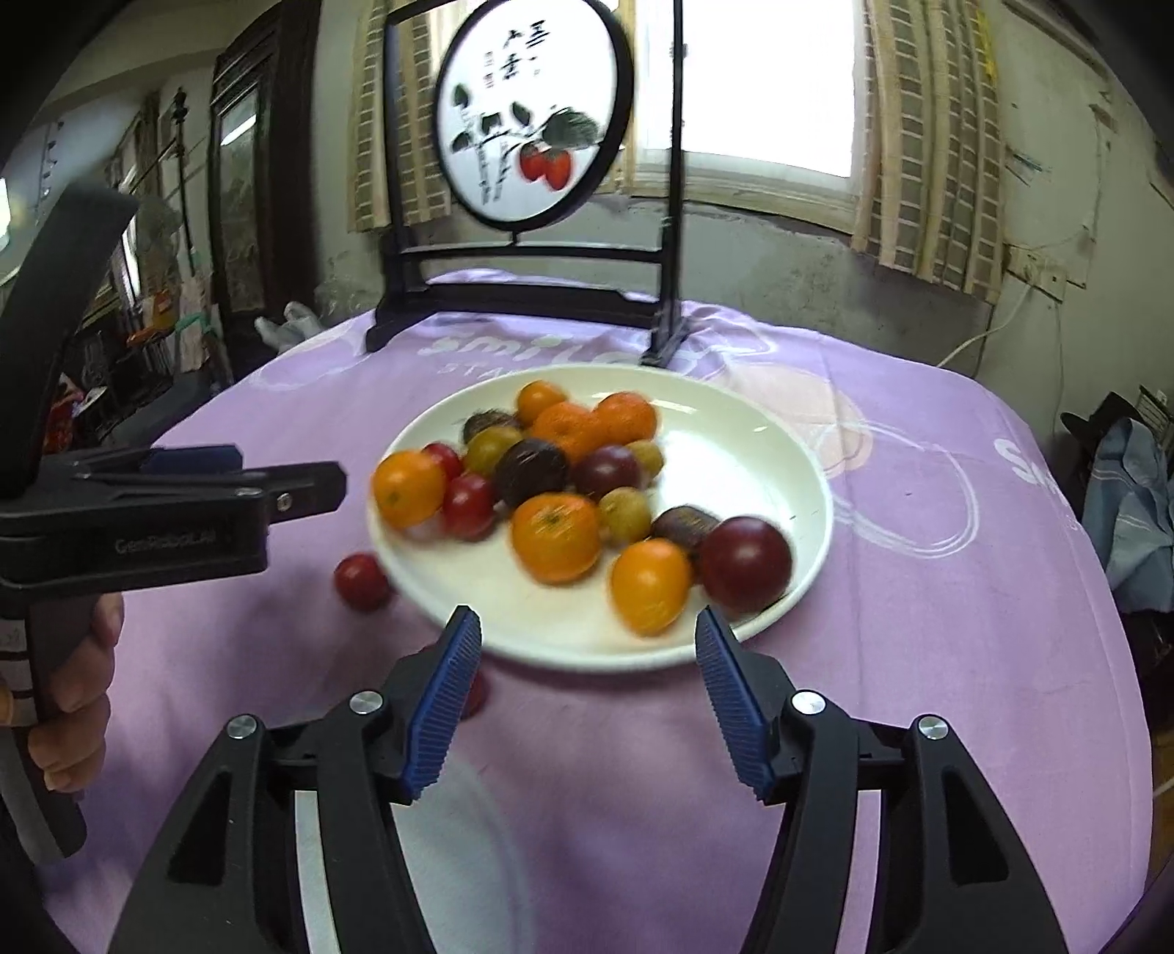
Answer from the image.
Q: How wide does the hand have to open to take the small orange?
A: It measures about 1.4 in.
Q: Distance of the small orange at pixel column 650, row 585 relative to the white plate at pixel column 756, row 441?
A: Roughly 6.2 in in a straight line.
Q: Which one's further back, the white plate or the small orange?
A: The white plate, I'd say.
